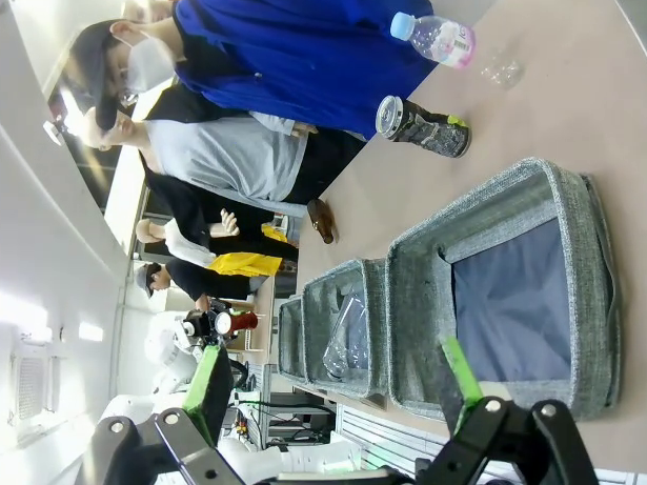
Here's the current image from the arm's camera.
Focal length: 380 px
For the dark can at <425, 127> and the Can basket at <606, 305>, how much farther from the camera is the first?
[A] 5.4 centimetres [B] 23.9 centimetres [C] 11.3 centimetres
Answer:
B
For the spot at <240, 130> and the spot at <557, 219>, how much farther from the camera is the first?
[A] 85.6 centimetres [B] 43.0 centimetres
Answer:
A
For the spot at <291, 365> and the spot at <385, 237>, how much farther from the camera is the first?
[A] 9.6 centimetres [B] 18.3 centimetres [C] 66.7 centimetres [D] 34.9 centimetres
Answer:
D
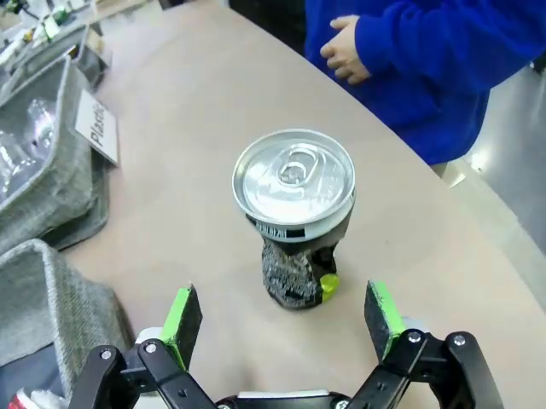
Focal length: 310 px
For the spot at <52, 351> and the dark can at <294, 214>, how much farther from the camera is the first?
[A] 38.4 centimetres [B] 8.2 centimetres [C] 17.7 centimetres [D] 83.3 centimetres
Answer:
B
For the spot at <44, 36> and the spot at <129, 67>, how much farther from the camera is the first?
[A] 179.4 centimetres [B] 84.1 centimetres
Answer:
B
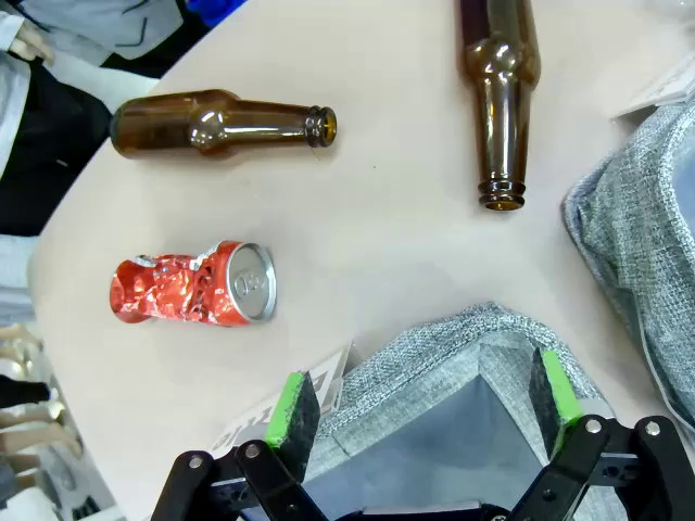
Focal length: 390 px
For the spot at <444, 205> and the spot at <366, 388>, how much farther from the camera is the first?
[A] 6.9 centimetres [B] 10.5 centimetres [C] 4.6 centimetres [D] 16.0 centimetres
Answer:
A
